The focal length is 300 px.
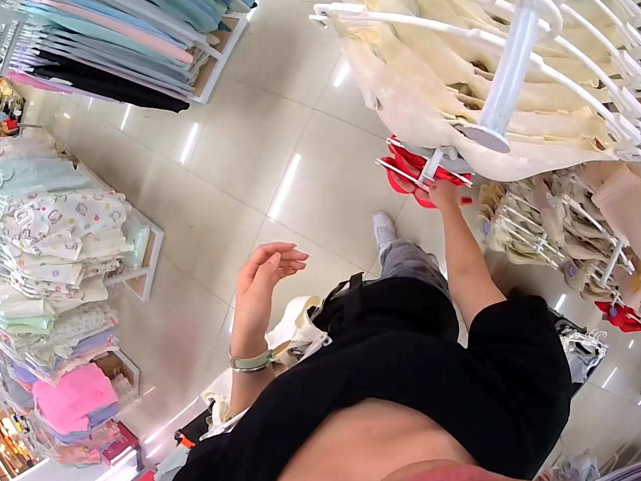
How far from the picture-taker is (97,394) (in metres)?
1.445

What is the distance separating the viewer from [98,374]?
156.9cm

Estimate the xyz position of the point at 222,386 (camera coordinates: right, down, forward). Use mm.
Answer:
(-199, 299, 539)

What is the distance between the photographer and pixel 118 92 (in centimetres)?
86.1

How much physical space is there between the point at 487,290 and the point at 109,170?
7.377 ft

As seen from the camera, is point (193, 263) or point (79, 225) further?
point (193, 263)

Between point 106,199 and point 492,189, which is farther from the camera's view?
point 106,199

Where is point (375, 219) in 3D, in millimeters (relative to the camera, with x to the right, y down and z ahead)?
(253, -97, 1361)

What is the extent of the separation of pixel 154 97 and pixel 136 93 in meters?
0.096

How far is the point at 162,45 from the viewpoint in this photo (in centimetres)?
84.3

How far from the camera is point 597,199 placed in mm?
307

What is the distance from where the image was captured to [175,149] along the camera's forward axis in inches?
65.38

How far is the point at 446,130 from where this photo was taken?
0.258 meters

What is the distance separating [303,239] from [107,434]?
227.5 centimetres

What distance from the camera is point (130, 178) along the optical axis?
5.668ft

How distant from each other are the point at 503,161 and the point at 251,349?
366mm

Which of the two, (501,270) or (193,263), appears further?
(193,263)

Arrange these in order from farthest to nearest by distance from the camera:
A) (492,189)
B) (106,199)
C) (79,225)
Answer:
1. (106,199)
2. (79,225)
3. (492,189)

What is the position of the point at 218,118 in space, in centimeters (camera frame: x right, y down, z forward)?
(-55.6, -65.2, 146.3)

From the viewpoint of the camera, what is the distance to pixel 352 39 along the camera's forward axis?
196mm

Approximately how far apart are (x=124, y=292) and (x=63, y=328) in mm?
902

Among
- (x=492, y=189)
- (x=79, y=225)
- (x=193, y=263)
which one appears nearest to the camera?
(x=492, y=189)

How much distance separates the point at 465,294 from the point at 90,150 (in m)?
2.537
